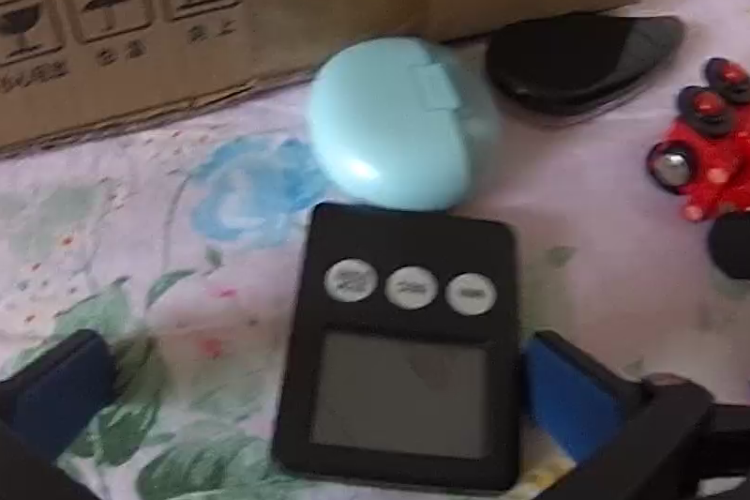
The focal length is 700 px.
Am I right that the black digital timer is wider than 0.09m?
Answer: no
How far is the red toy car at column 745, row 147 from the black digital timer at column 401, row 363 in m? Digits only.
Answer: 0.110
Range to the black teardrop-shaped case in m? Digits only.
Answer: 0.205
